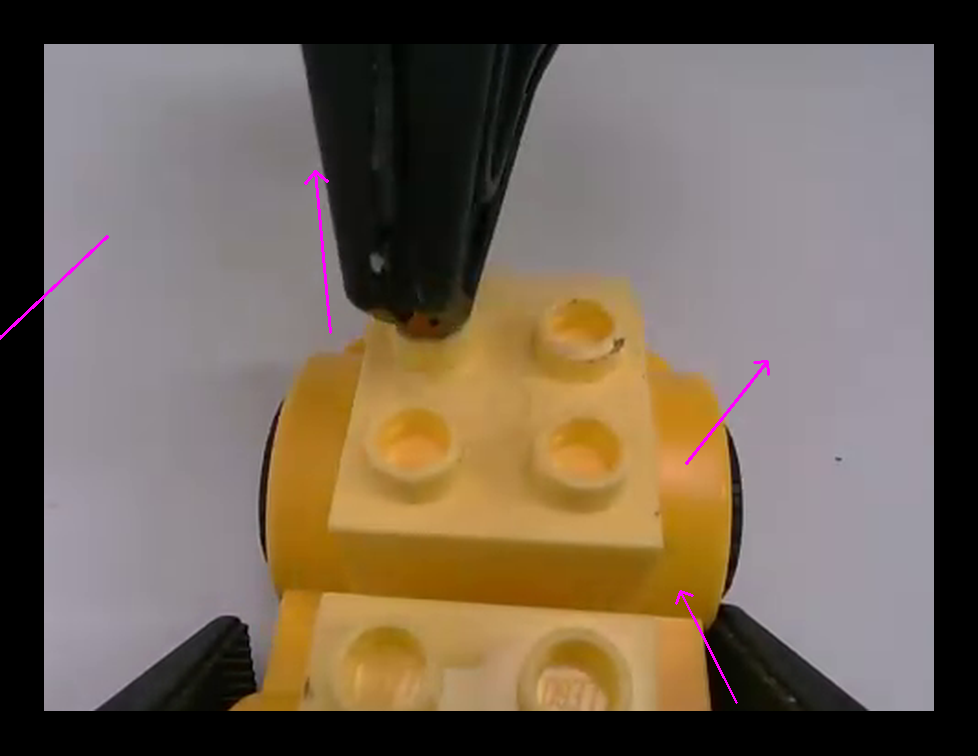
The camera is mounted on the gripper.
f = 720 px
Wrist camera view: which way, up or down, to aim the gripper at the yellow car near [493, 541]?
In the picture, up.
